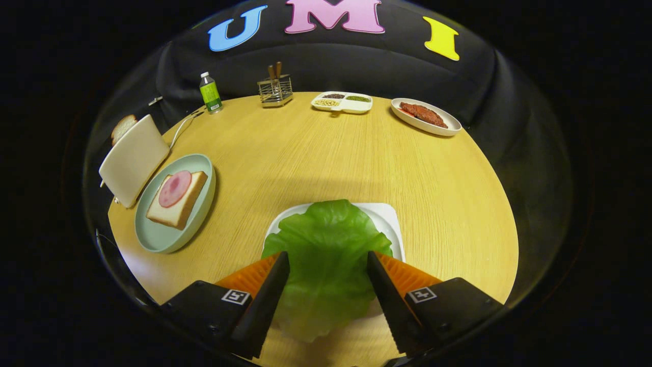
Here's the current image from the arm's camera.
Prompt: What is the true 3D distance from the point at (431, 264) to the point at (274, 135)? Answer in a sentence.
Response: They're about 36.0 centimeters apart.

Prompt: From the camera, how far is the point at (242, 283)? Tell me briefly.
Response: About 8.3 centimeters from the camera.

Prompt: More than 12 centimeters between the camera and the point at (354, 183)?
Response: Yes

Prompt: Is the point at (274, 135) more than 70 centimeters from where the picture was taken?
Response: No

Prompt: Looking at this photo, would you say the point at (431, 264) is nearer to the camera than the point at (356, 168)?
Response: Yes

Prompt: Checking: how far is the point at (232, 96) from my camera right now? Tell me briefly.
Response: Roughly 57.5 centimeters.

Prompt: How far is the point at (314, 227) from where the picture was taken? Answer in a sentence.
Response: I'd say 15.8 centimeters.

